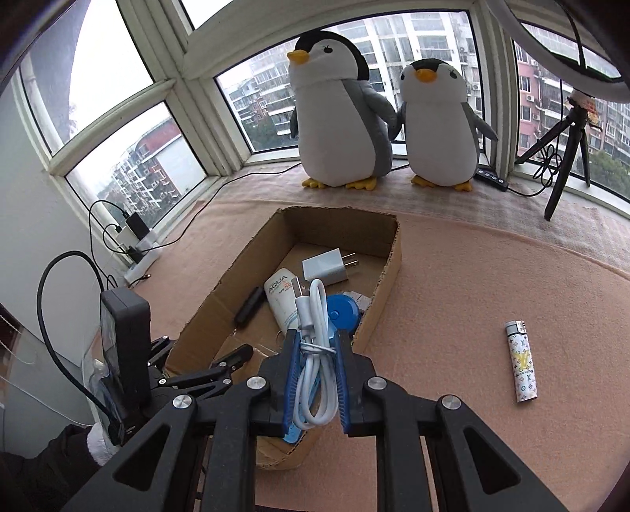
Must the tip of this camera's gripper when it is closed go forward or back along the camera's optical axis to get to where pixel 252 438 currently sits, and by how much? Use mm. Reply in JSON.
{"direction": "back", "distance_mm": 73}

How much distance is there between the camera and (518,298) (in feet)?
0.645

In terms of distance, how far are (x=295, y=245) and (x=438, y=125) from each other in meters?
0.281

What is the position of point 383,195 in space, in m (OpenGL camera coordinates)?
(0.112, 0.128, -0.377)

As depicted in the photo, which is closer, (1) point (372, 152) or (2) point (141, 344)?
(2) point (141, 344)

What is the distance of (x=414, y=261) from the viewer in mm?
276

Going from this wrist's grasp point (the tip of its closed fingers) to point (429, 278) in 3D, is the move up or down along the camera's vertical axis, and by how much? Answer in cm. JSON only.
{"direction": "up", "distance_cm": 3.1}

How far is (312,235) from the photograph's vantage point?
1.081 feet

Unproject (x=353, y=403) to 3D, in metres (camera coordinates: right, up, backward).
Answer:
(0.012, -0.043, -0.072)

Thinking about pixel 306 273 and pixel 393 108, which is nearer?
pixel 306 273

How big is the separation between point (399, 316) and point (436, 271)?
7.2 centimetres

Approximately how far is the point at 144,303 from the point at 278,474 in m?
0.190

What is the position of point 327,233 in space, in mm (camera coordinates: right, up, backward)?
(14, 52, -312)

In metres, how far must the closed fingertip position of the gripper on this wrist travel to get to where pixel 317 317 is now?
0.013

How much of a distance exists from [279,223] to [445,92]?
0.994ft

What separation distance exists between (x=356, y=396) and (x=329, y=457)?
15.4 centimetres

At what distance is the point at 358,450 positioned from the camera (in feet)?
0.551

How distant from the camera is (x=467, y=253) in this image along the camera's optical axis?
0.256 metres

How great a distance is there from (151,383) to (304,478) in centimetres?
16.1

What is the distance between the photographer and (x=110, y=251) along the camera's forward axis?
1.420ft

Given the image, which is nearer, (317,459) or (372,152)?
(317,459)

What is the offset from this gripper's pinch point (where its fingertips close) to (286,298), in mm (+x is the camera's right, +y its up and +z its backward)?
(-32, 10, -119)

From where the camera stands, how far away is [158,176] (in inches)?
21.69

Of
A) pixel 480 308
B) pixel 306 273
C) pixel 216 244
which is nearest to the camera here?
pixel 480 308

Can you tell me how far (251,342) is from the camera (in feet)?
0.888

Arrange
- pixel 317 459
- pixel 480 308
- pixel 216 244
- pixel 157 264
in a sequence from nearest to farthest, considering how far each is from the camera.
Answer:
pixel 317 459 → pixel 480 308 → pixel 216 244 → pixel 157 264

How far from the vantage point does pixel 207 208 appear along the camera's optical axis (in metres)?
0.569
